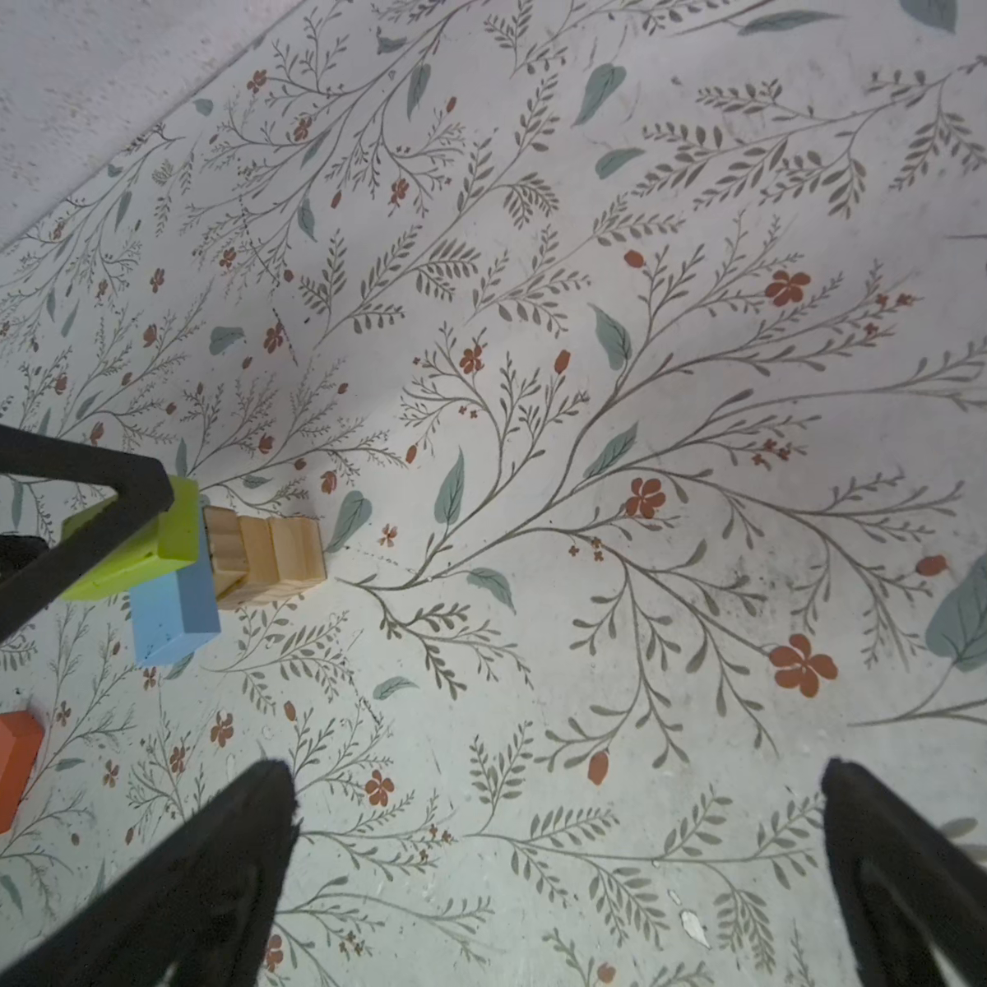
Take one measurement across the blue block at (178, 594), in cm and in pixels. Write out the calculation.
Physical span ~ 3.1 cm
Opposite edges: (129, 600), (213, 590)
Span in the image = sqrt((213 - 129)**2 + (600 - 590)**2) = 85 px
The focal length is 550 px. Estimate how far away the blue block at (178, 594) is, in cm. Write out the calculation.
Distance from the camera = focal length * physical span / span in the image = 550 * 3.1 / 85 = 20.1 cm
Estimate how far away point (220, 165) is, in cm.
38.1
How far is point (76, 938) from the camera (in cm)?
5.9
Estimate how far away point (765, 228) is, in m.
0.214
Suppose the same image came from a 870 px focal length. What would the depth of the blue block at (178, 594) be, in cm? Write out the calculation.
Distance from the camera = focal length * physical span / span in the image = 870 * 3.1 / 85 = 31.7 cm
